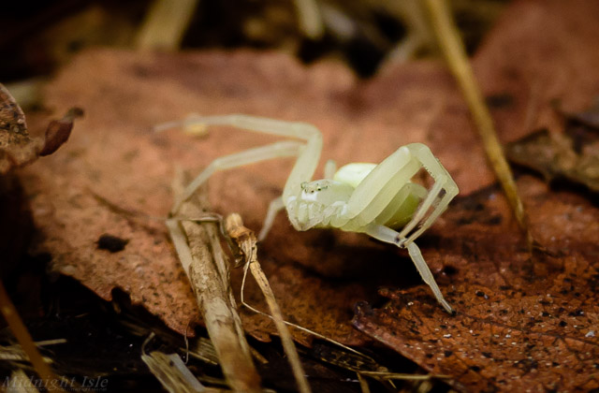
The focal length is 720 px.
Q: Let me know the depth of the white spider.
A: about 3.7 cm
